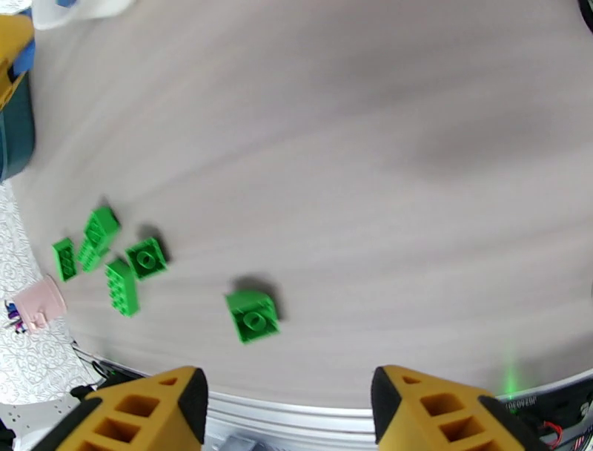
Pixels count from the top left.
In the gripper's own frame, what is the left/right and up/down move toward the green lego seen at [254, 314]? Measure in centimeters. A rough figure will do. It's 3 cm to the left and 8 cm down in the gripper's frame.
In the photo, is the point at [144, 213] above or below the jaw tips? The point at [144, 213] appears above the jaw tips in the photo.
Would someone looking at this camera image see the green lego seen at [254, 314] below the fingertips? No.
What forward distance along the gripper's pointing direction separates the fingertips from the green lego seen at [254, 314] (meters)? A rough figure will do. That'd be 0.12 m.
